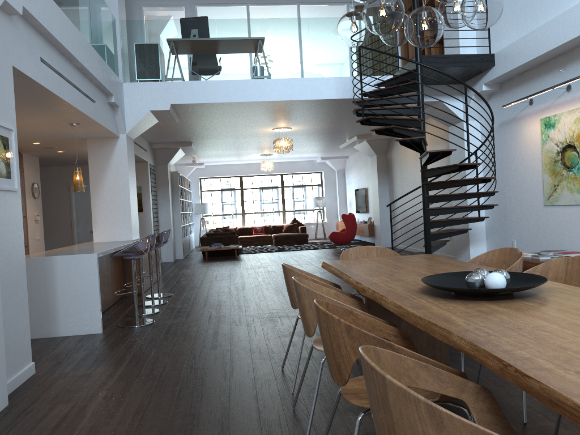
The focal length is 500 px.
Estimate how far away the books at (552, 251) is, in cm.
643.4
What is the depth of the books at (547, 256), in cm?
603.6
